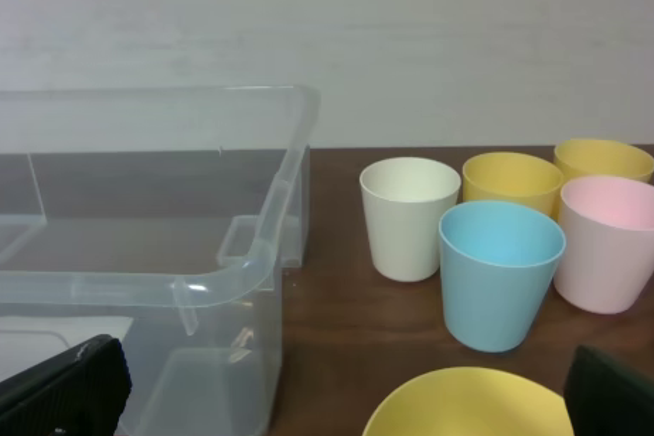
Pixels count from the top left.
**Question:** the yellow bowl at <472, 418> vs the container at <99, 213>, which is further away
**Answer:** My answer is the container.

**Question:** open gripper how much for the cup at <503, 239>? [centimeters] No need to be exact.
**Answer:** Maybe 6 cm.

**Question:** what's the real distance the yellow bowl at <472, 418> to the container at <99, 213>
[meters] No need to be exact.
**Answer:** Straight line: 0.40 m.

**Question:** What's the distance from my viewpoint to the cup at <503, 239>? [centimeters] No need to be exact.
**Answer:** Roughly 32 cm from the viewpoint.

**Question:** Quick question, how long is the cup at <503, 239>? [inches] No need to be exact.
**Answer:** About 4 in, I think.

